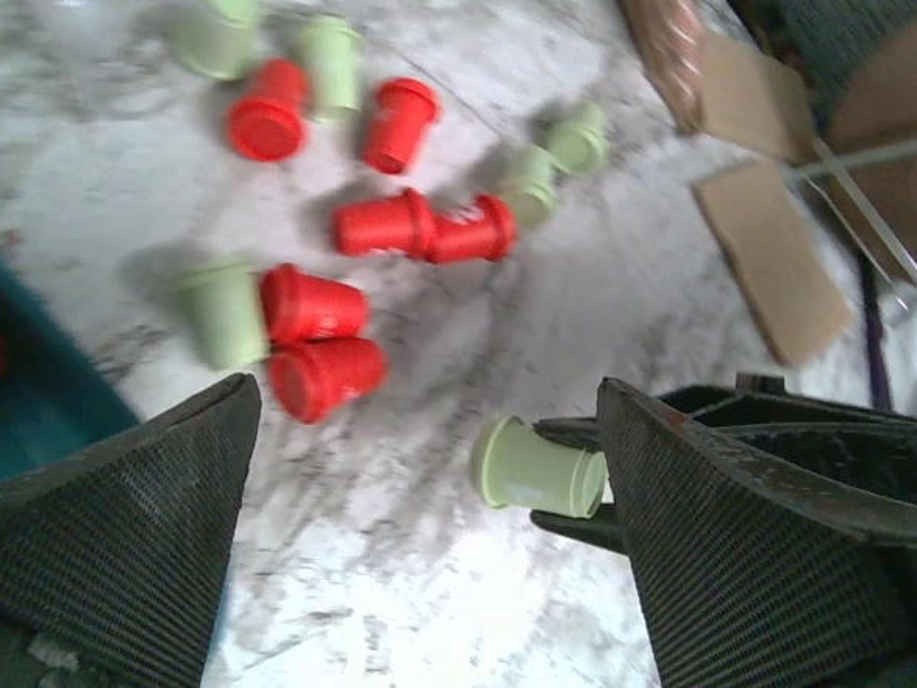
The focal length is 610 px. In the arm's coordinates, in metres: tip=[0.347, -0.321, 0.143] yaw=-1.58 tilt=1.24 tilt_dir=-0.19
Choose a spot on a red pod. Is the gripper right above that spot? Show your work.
Red pod: at (305, 305)
Where the gripper would land: (275, 445)
Error right in the picture ≈ 0.002 m
Error up in the picture ≈ 0.054 m
Picture right, in the arm's axes = (cos(yaw), sin(yaw)) = (cos(-1.58), sin(-1.58)) = (-0.009, -1.000)
Picture up, in the arm's axes = (-sin(yaw), cos(yaw)) = (1.000, -0.009)
Move = error right * picture right + error up * picture up = 0.002 * (-0.009, -1.000) + 0.054 * (1.000, -0.009) = (0.054, -0.002) m
Goal = tip + move = (0.347, -0.321) + (0.054, -0.002) = (0.401, -0.323) m
Distance to move = sqrt(0.054^2 + (-0.002)^2) = 0.054 m
Lined up (within 0.02 m)? 0.054 >= 0.02, so no
